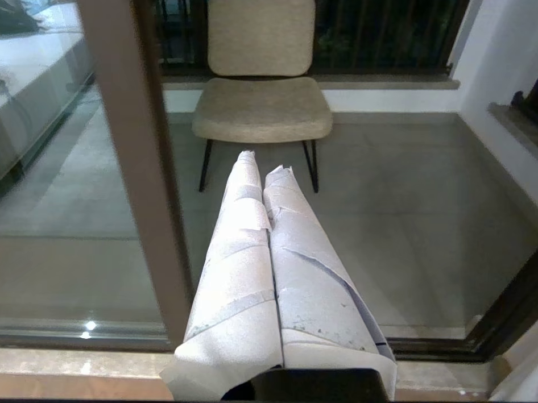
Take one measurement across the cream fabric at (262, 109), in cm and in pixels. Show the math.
True size ≈ 62.0 cm
Endpoints: (195, 111), (329, 109)
Size in pixels = √((329 − 195)² + (111 − 109)²) = 134 px
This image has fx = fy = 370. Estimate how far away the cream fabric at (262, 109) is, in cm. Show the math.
Distance from the camera = focal length × true size ÷ size in pixels = 370 × 62.0 ÷ 134 = 171.2 cm
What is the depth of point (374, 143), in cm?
213.7
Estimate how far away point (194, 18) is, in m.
2.125
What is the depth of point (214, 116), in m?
1.716
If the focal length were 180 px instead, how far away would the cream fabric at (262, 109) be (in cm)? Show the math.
Distance from the camera = focal length × true size ÷ size in pixels = 180 × 62.0 ÷ 134 = 83.3 cm
